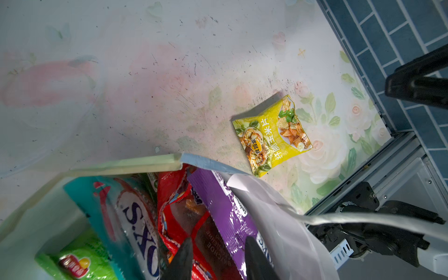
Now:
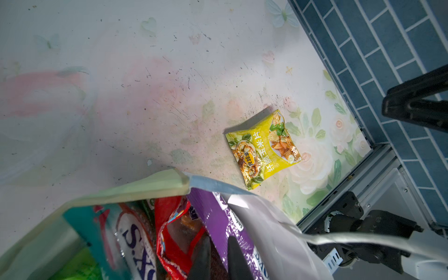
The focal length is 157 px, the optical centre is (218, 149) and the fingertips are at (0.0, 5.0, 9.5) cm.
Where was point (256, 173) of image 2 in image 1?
[263, 161]
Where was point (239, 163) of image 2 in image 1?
[246, 150]
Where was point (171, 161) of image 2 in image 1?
[178, 148]
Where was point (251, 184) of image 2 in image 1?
[258, 172]
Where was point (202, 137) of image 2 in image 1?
[208, 124]
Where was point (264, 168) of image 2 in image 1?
[271, 156]
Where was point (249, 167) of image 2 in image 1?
[256, 155]
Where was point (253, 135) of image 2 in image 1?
[261, 122]
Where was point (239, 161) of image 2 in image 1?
[246, 148]
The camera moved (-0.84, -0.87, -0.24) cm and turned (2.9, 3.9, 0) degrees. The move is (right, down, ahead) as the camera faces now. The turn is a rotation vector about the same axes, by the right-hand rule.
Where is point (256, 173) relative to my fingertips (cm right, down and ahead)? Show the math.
In image 1: (263, 161)
Lens distortion: small
With the camera's turn undone = (263, 161) rotated by (-2.9, -3.9, 0) degrees = (252, 169)
Disparity in x = 252 − 256 = -4 px, too small to triangulate
Depth ≈ 34.0 cm
Right of the camera ≈ 8.2 cm
Down from the camera ≈ 4.7 cm
From the fingertips = (right, down, depth) − fingertips = (8.2, 4.7, 34.0) − (0.0, 5.0, 9.5) = (8.2, -0.3, 24.5) cm
If I closed now, would that point be between the fingertips? no
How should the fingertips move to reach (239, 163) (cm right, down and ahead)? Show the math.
In image 1: (246, 150)
Lens distortion: small
With the camera's turn undone = (246, 150) rotated by (-2.9, -3.9, 0) degrees = (235, 158)
Disparity in y = 158 − 163 = -5 px, too small to triangulate
Depth ≈ 34.3 cm
Right of the camera ≈ 4.5 cm
Down from the camera ≈ 2.7 cm
From the fingertips = (right, down, depth) − fingertips = (4.5, 2.7, 34.3) − (0.0, 5.0, 9.5) = (4.5, -2.3, 24.8) cm
If I closed now, would that point be between the fingertips? no
